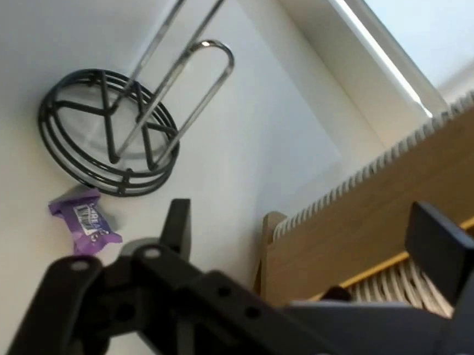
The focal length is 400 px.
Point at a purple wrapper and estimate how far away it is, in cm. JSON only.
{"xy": [74, 208], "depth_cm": 38.1}
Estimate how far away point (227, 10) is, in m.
0.90
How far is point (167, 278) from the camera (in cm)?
10.2
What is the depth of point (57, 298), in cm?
9.5
